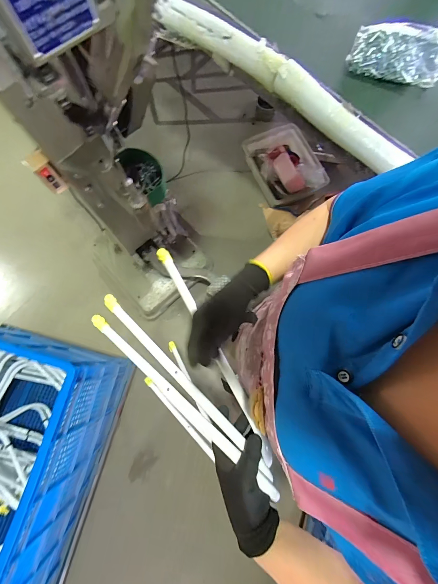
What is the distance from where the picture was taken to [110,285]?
4.767ft

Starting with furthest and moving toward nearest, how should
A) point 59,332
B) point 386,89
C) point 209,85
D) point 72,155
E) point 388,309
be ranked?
point 209,85 > point 59,332 > point 386,89 > point 72,155 > point 388,309

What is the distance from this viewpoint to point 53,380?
3.814ft

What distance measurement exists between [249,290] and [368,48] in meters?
0.85

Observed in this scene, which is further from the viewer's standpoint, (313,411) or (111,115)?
(111,115)

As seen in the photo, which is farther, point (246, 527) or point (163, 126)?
point (163, 126)

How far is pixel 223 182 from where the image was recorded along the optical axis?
1.78m

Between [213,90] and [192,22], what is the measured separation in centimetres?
147.6

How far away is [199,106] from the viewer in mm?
2044

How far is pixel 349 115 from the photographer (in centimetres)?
69.5

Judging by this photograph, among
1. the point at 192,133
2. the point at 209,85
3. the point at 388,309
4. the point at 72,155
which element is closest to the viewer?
the point at 388,309

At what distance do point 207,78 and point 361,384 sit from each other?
2.48 m

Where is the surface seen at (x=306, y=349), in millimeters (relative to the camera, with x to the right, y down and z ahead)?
(75, 49, 227)

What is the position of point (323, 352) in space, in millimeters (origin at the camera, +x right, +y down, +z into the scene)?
(86, 49, 217)

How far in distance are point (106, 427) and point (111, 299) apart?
36.22 inches

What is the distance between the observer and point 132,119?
3.349ft

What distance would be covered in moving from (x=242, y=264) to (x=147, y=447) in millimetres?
1120

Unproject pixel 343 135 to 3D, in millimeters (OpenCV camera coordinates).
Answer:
(327, -413, 697)

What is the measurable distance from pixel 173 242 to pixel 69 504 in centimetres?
119.7

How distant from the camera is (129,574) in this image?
51.35 inches

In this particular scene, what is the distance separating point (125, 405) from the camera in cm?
129.5

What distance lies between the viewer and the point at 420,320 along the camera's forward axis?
0.16 metres

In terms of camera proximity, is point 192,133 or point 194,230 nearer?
point 194,230
